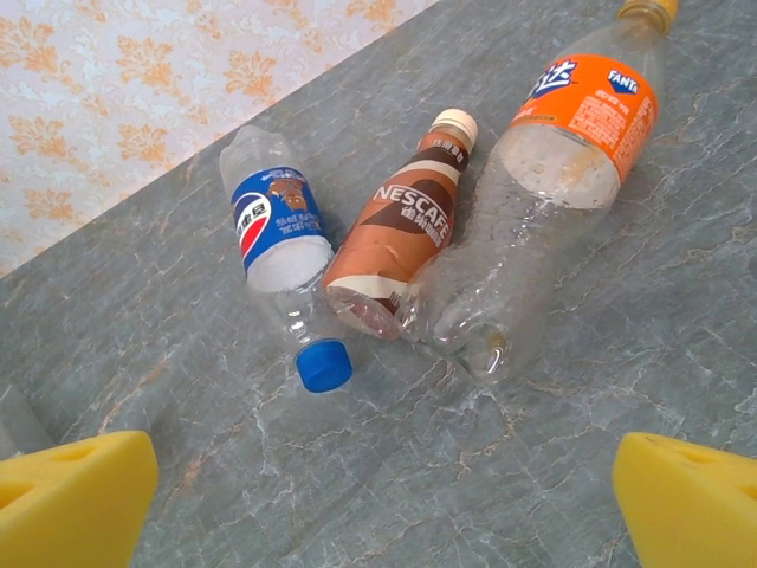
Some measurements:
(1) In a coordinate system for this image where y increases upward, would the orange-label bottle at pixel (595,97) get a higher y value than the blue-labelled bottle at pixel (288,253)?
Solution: Yes.
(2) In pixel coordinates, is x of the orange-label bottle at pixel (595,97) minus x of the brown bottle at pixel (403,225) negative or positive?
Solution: Positive.
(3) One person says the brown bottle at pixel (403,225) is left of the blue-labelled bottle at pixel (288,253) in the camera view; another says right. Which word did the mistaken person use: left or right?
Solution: Left.
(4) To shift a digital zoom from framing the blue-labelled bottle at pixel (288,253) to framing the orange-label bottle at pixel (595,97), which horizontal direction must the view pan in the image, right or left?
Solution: Right.
